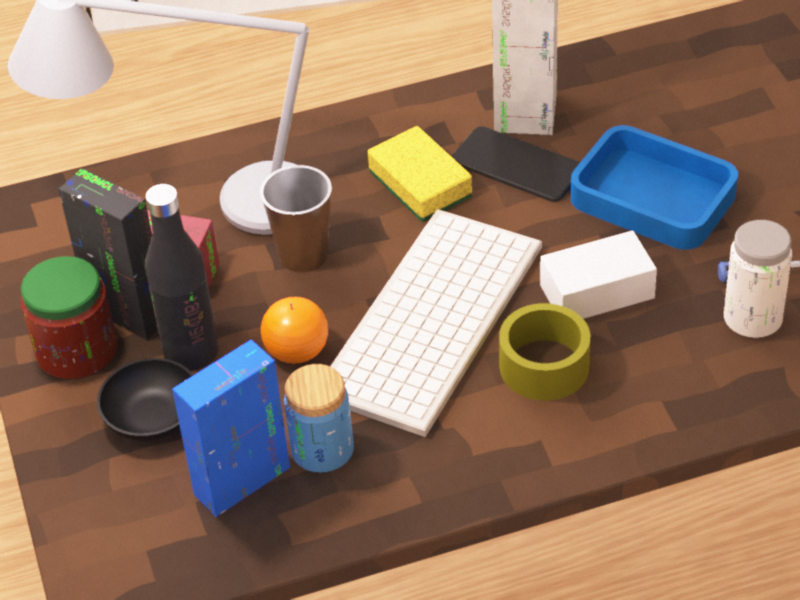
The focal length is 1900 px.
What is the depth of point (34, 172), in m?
3.480
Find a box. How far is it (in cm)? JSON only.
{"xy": [113, 245], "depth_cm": 198.1}
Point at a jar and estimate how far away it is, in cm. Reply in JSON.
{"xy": [318, 418], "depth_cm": 187.0}
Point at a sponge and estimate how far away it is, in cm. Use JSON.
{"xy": [420, 173], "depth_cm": 218.4}
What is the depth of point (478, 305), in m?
2.063
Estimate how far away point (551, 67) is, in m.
2.194
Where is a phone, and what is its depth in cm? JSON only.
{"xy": [516, 163], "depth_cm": 222.6}
